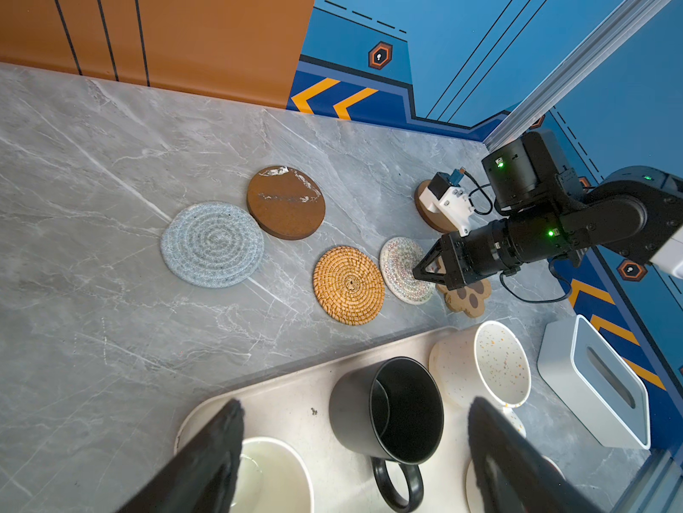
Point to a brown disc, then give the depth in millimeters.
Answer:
(286,202), 405 millimeters

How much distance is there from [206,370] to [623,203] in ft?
1.325

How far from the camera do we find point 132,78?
1.368 ft

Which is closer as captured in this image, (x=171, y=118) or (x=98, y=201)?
(x=98, y=201)

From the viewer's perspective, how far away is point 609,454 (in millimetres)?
470

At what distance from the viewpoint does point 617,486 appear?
448 mm

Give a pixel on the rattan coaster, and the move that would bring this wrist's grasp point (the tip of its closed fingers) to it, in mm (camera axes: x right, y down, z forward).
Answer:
[348,284], offset (5, -13, 302)

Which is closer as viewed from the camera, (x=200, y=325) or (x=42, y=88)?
(x=200, y=325)

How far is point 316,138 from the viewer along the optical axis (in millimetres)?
496

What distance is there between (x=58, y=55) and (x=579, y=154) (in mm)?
932

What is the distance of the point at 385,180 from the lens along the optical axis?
0.525 metres

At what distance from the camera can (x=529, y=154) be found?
11.14 inches

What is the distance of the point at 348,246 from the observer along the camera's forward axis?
430mm

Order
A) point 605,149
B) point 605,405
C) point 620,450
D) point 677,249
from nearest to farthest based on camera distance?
point 677,249
point 605,405
point 620,450
point 605,149

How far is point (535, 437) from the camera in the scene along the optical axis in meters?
0.424

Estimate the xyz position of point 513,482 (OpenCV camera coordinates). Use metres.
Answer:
(0.042, 0.051, 0.068)

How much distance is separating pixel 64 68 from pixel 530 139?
567 mm

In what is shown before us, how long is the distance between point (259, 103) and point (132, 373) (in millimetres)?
417

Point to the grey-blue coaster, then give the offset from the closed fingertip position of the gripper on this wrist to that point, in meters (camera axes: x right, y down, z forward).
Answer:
(212, 243), offset (-0.154, -0.064, 0.251)

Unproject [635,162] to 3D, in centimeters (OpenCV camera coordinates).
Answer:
(59.8, -17.8, 54.5)
